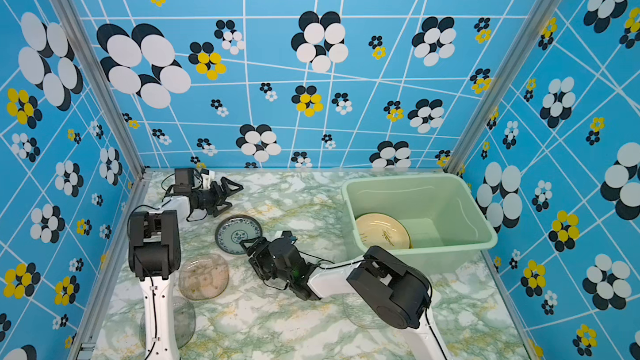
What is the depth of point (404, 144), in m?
1.186
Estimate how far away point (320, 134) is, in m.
1.154
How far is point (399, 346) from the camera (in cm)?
83.4
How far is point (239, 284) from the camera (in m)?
0.944
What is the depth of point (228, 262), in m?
0.975
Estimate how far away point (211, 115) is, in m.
1.092
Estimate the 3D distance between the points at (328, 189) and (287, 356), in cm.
58.0
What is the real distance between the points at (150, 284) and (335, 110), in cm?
77.5
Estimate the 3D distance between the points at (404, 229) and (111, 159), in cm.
96.6
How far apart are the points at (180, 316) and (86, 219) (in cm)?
39.4
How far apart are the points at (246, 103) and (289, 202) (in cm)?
36.2
